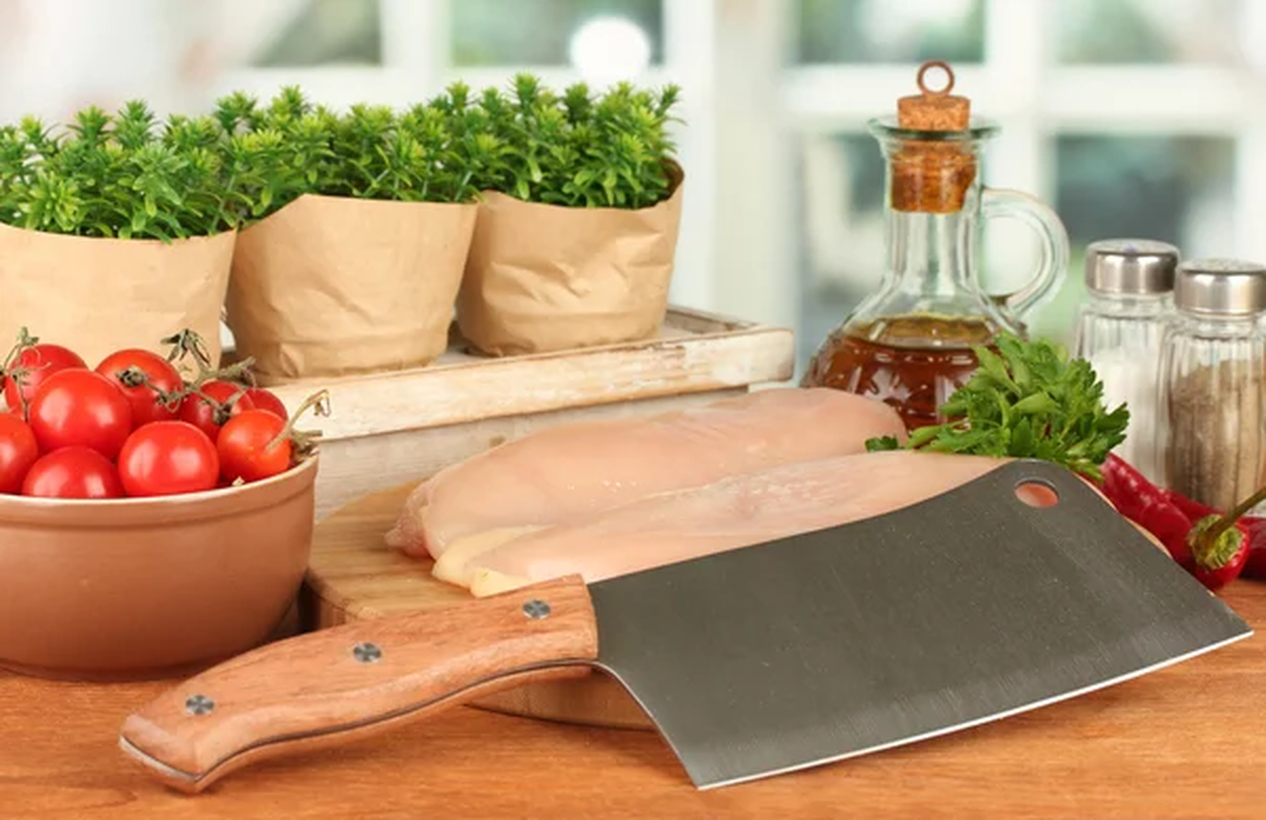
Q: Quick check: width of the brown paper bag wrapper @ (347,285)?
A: 8 centimetres
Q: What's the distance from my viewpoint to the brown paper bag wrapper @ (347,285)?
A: 90 centimetres
